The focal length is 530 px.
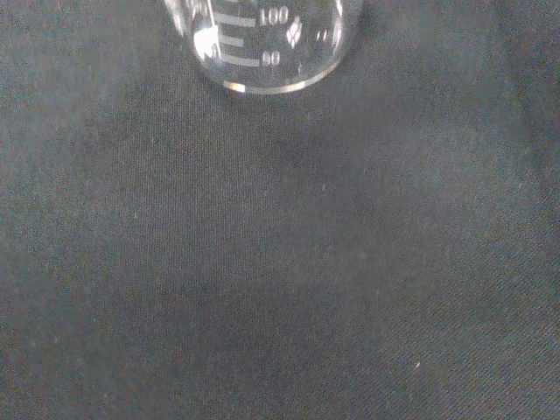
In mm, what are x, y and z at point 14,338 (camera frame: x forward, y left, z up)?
(151, 75, -36)

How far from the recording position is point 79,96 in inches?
7.17

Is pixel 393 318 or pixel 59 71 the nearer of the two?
pixel 393 318

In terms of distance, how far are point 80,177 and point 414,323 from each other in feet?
0.364

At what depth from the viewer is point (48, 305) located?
154 millimetres

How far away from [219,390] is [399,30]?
0.442 ft

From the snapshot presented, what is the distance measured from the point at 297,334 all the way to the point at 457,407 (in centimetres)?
4.6

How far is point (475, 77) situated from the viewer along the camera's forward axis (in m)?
0.182

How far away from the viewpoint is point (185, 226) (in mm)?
163

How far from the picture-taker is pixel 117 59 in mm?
188

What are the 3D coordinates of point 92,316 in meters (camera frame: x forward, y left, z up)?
(0.153, 0.054, -0.030)

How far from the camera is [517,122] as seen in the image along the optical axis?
0.174 m

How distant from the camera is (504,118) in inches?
6.89

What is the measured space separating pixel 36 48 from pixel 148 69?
0.042 metres

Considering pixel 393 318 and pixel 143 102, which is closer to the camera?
pixel 393 318

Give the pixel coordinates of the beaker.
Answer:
(263, 44)

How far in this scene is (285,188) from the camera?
0.167 meters
